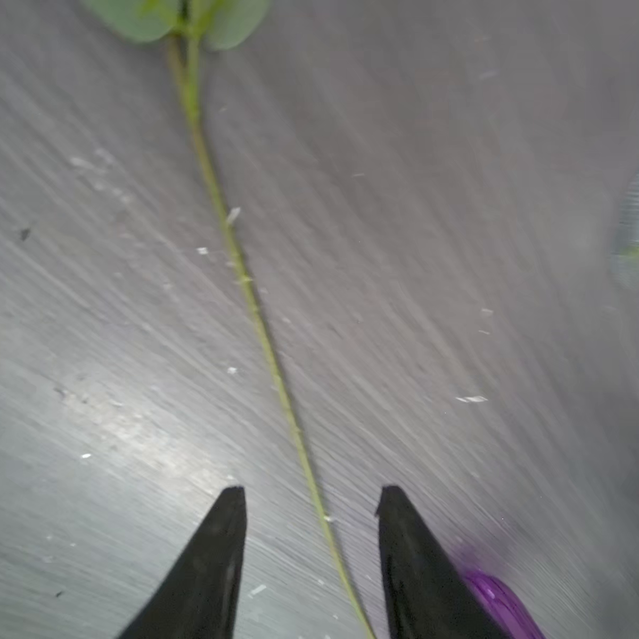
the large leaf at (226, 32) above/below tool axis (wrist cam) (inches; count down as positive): -4.5
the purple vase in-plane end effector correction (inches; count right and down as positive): (5.6, 8.4)
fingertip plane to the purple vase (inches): 3.2
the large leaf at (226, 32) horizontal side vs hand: left
